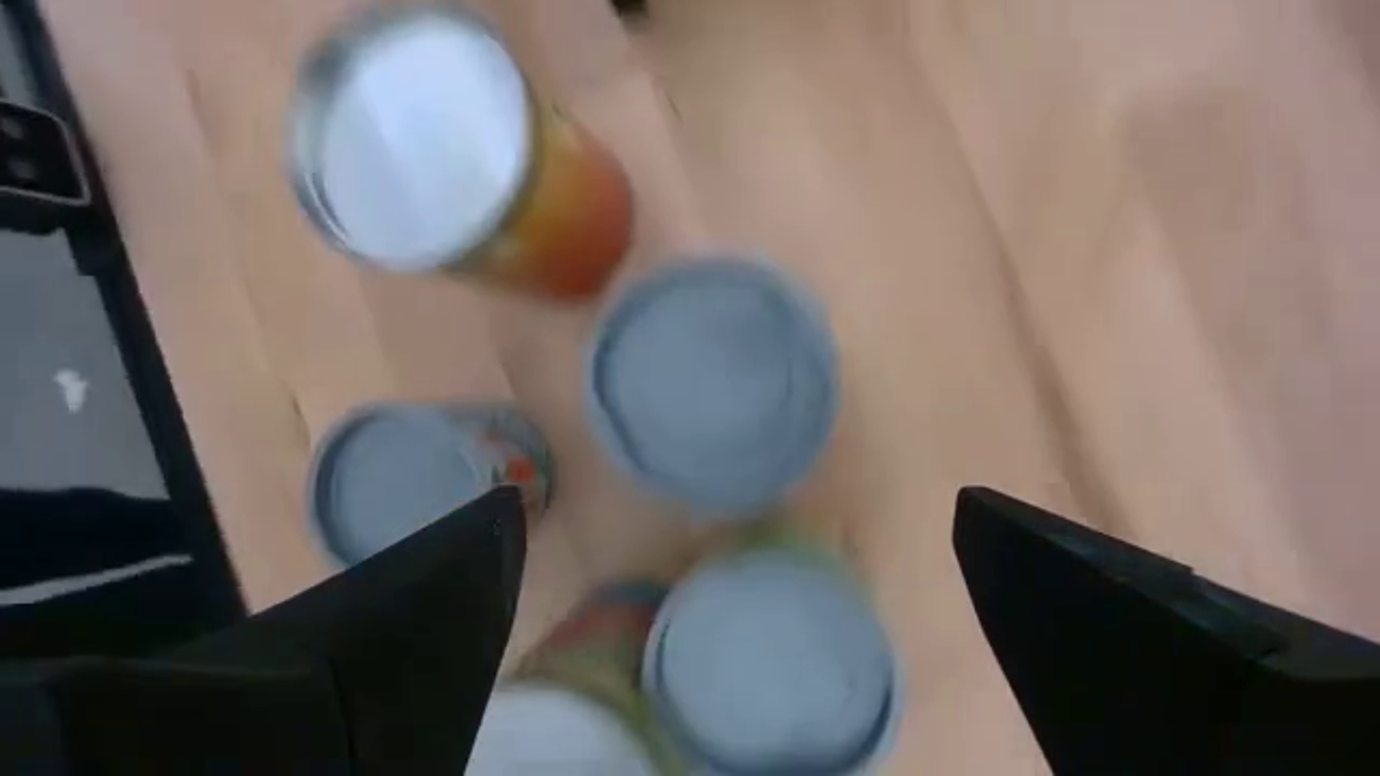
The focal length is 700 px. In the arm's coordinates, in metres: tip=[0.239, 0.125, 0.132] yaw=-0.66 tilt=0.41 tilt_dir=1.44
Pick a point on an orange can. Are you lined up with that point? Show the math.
Orange can: pixel (453, 179)
Where the gripper would land: (782, 468)
Error right in the image: about -0.077 m
Error up in the image: about 0.070 m
Image right, in the arm's axes = (cos(yaw), sin(yaw)) = (cos(-0.66), sin(-0.66)) = (0.790, -0.613)
Image up, in the arm's axes = (-sin(yaw), cos(yaw)) = (0.613, 0.790)
Move = error right * image right + error up * image up = -0.077 * (0.790, -0.613) + 0.070 * (0.613, 0.790) = (-0.018, 0.103) m
Target = tip + move = (0.239, 0.125) + (-0.018, 0.103) = (0.221, 0.228) m
Length of the move = sqrt((-0.018)^2 + 0.103^2) = 0.105 m
Lined up (within 0.02 m)? 0.105 >= 0.02, so no
